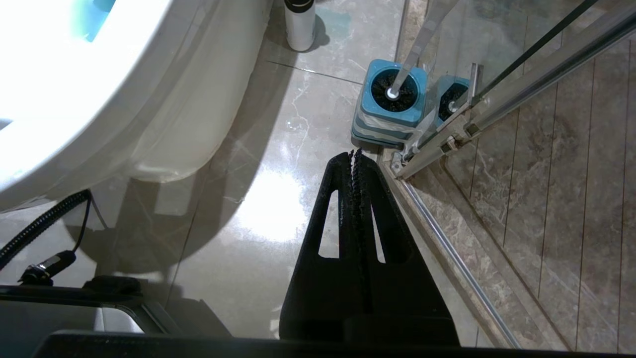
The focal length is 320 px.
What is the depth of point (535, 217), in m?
0.645
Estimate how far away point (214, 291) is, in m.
0.620
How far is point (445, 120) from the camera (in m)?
0.426
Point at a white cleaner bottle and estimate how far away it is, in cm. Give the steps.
Pixel: (294, 23)
Edges: (286, 25), (314, 25)
Size in pixels = 314 - 286 = 28 px
True size: about 5.7 cm
Depth = focal length * true size / size in pixels = 320 * 5.7 / 28 = 65.1 cm
